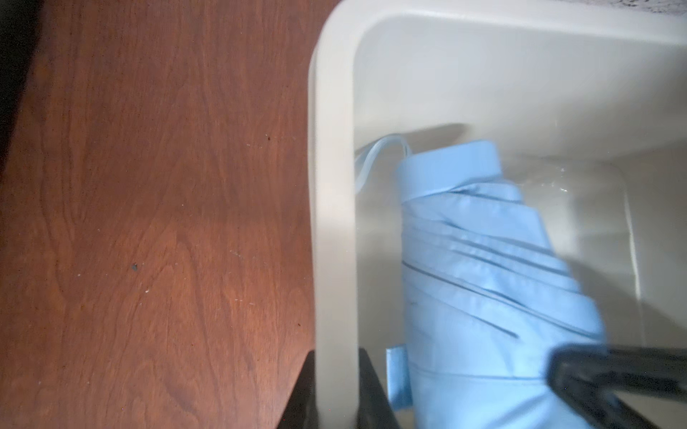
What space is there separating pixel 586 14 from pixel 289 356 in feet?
0.827

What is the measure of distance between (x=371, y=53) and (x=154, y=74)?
0.223 m

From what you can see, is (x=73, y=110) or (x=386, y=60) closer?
(x=386, y=60)

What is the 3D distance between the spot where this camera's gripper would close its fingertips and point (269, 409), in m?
0.148

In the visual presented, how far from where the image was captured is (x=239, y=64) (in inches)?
8.87

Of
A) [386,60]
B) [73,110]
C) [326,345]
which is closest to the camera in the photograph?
[326,345]

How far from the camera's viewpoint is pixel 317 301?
7.4 cm

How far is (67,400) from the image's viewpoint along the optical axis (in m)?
0.179

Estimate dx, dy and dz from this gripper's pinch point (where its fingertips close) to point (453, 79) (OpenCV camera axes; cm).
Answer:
(4.9, -10.8, 0.8)

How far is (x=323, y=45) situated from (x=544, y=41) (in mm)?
86

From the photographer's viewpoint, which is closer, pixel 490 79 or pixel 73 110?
pixel 490 79

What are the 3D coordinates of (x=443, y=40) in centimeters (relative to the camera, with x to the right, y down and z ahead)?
(4.0, -6.4, 9.1)

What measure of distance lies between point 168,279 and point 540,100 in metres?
0.267

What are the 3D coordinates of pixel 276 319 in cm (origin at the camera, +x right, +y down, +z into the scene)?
(-5.2, 7.8, 20.4)

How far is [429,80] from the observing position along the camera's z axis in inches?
4.09

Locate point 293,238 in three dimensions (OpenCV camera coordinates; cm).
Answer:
(-4.0, 1.4, 21.3)

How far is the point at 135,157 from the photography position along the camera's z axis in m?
0.204

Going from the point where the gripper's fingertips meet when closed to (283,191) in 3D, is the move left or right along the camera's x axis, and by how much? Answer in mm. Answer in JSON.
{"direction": "left", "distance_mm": 49}

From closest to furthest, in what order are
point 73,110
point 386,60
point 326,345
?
point 326,345 → point 386,60 → point 73,110

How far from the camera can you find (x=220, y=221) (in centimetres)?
20.7

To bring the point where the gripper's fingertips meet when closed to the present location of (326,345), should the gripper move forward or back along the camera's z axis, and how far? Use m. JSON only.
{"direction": "back", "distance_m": 0.026}

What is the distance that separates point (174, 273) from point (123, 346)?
0.204ft

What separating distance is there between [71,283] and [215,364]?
4.99 inches

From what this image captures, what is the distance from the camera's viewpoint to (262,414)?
195 millimetres

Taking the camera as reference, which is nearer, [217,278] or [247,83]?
[217,278]

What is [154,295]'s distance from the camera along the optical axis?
0.194 meters

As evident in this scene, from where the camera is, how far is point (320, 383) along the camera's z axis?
0.215ft
